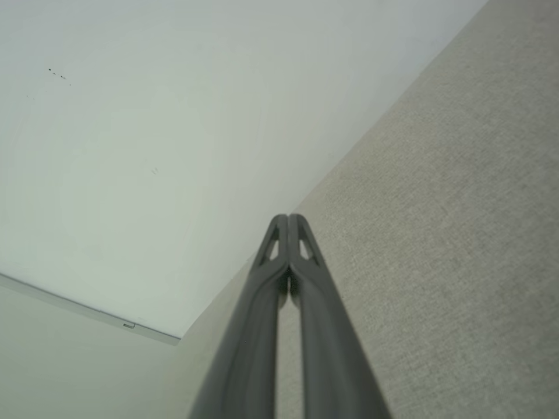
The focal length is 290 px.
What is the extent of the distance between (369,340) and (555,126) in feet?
0.624

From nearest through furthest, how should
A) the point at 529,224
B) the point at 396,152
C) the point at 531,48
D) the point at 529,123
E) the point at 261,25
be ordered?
1. the point at 529,224
2. the point at 529,123
3. the point at 531,48
4. the point at 396,152
5. the point at 261,25

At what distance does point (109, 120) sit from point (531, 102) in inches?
24.33

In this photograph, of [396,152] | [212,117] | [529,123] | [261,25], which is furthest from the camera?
[212,117]

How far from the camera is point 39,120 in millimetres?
538

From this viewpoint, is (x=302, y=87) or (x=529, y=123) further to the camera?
(x=302, y=87)

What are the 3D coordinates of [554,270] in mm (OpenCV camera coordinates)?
(141, 31, 139)

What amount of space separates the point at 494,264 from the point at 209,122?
0.493 m

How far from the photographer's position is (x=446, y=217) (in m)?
0.207

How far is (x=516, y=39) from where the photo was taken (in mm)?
243

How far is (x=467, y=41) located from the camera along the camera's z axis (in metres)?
0.312

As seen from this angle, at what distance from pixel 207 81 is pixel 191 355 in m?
0.508

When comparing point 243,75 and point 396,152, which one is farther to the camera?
point 243,75

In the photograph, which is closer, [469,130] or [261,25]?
[469,130]

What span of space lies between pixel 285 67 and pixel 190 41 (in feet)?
0.522

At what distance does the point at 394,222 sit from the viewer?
0.251 m

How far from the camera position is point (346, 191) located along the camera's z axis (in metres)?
0.362

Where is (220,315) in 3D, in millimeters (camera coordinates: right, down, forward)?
(-108, 194, 525)

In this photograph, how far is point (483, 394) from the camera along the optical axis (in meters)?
0.139

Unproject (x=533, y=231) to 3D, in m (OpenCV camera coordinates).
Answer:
(0.143, 0.012, 0.155)

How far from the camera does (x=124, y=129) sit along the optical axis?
55.0 cm

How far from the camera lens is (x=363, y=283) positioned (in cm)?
24.5

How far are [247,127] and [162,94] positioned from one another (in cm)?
16.0
